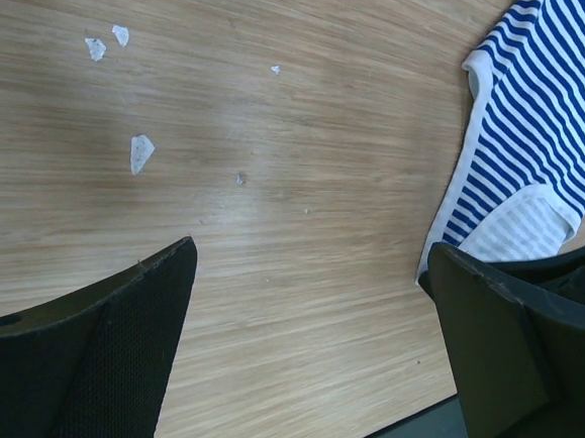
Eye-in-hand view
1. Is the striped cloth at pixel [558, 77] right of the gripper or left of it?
Right
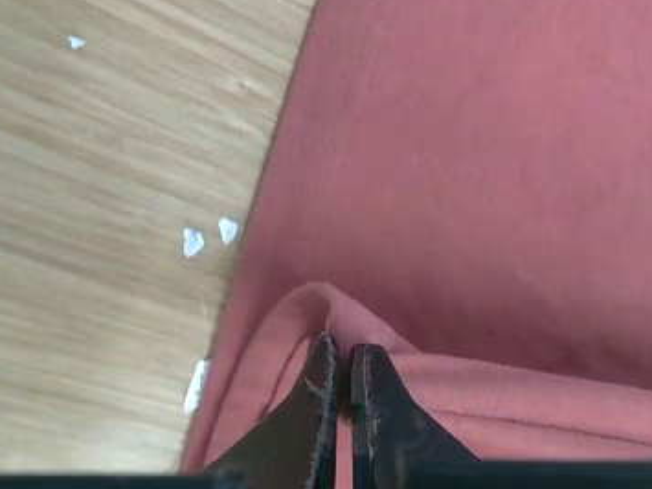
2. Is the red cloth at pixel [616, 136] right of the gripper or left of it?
Right
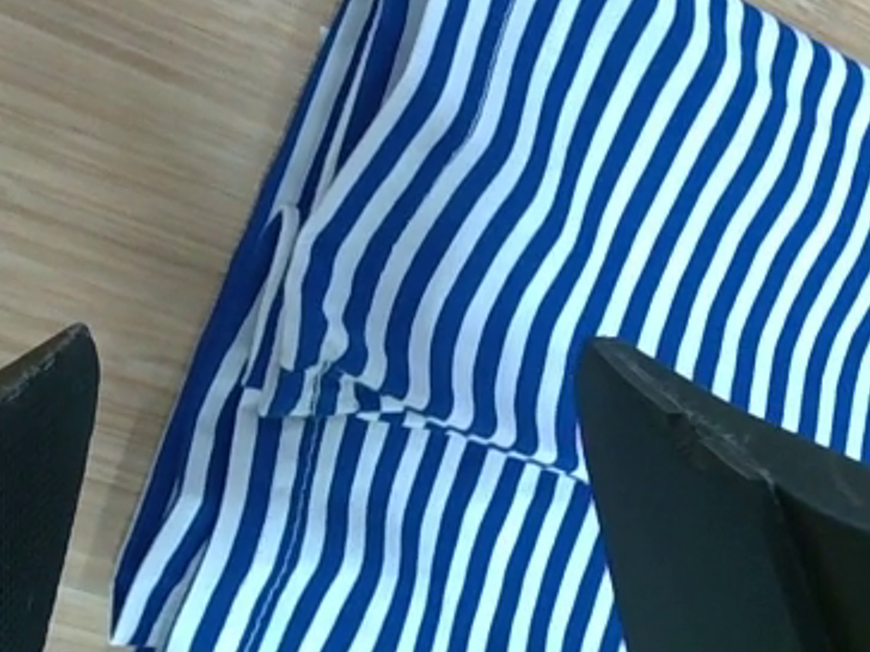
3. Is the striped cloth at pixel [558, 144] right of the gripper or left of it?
Right
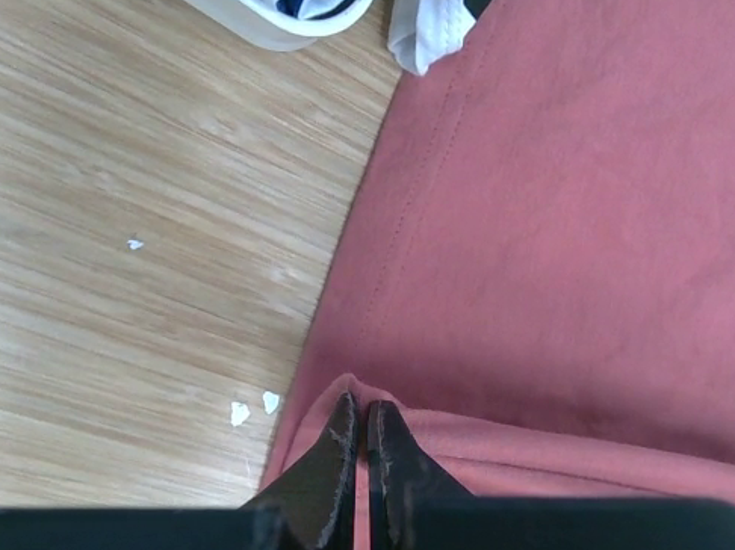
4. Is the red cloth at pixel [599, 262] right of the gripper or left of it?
Right
